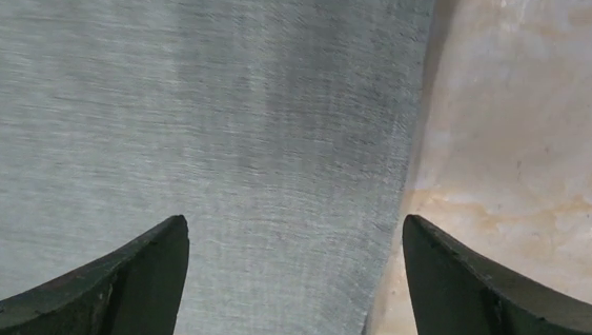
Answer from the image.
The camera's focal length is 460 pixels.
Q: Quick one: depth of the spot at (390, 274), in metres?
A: 0.20 m
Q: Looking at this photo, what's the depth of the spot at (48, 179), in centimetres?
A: 19 cm
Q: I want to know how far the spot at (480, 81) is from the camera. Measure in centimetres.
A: 13 cm
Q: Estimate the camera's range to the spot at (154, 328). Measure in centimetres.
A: 11 cm
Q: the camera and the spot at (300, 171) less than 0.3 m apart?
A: yep
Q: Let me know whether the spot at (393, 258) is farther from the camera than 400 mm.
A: nope
